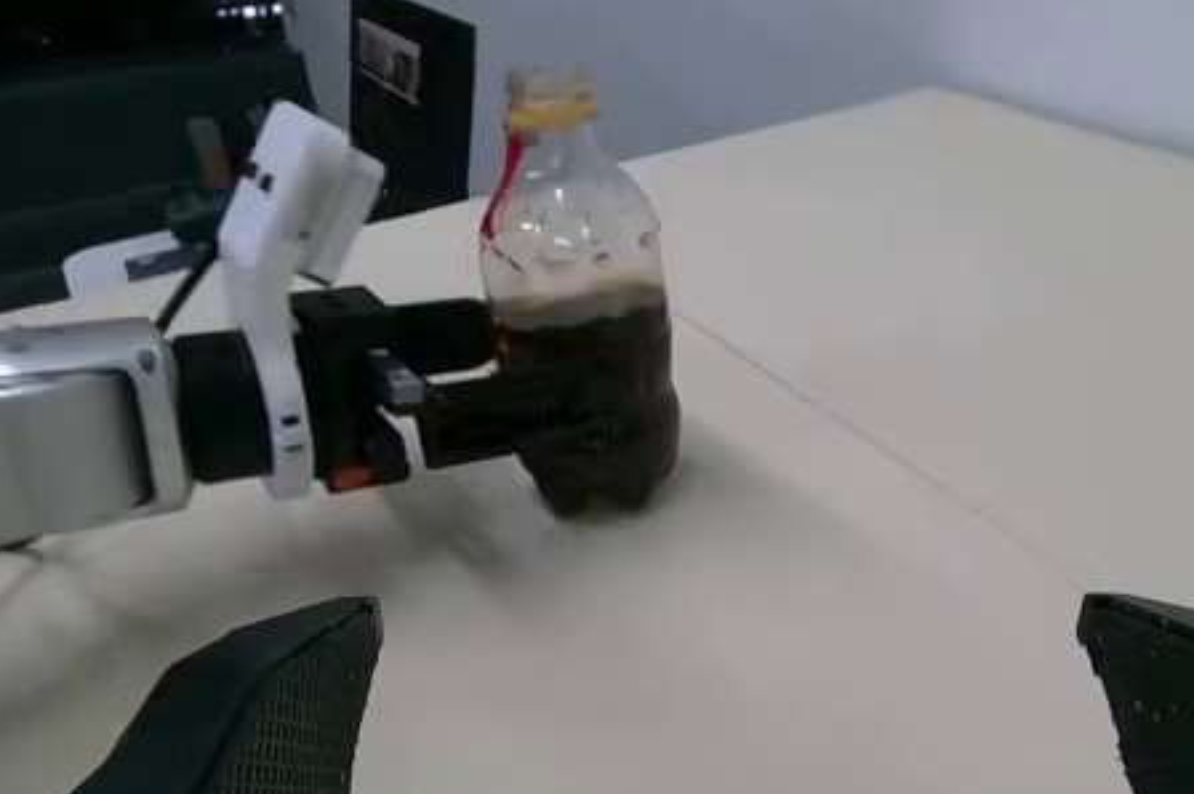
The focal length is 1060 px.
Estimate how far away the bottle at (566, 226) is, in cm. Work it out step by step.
Actual span ~ 14.7 cm
Edges: (546, 68), (602, 502)
Span in the image = sqrt((602 - 546)**2 + (502 - 68)**2) = 438 px
Depth = focal length * actual span / span in the image = 1060 * 14.7 / 438 = 35.6 cm
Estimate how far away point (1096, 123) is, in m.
0.709
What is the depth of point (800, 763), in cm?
29.3
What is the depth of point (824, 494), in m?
0.399
